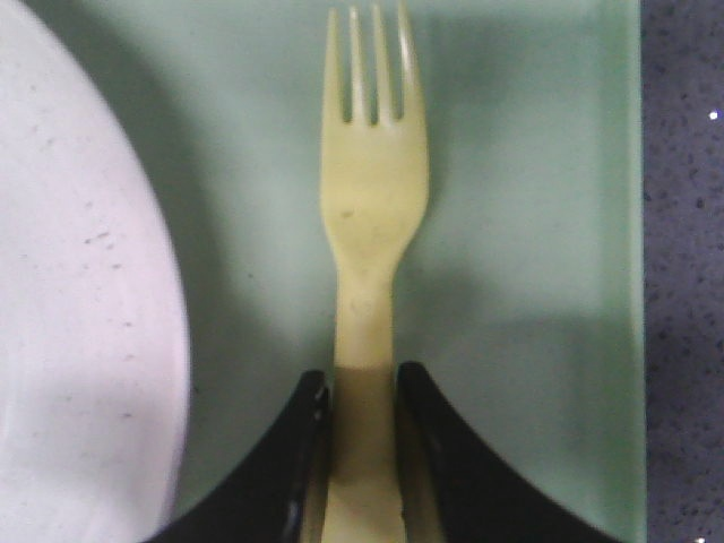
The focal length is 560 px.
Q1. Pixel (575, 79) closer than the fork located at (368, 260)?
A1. No.

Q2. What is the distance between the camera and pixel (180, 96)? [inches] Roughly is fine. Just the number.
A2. 5

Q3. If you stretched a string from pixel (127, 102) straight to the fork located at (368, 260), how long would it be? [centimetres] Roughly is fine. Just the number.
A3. 7

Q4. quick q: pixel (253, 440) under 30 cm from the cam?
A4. Yes.

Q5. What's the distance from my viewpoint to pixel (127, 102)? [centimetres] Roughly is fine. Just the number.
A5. 13

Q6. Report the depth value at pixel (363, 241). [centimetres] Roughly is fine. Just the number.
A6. 12

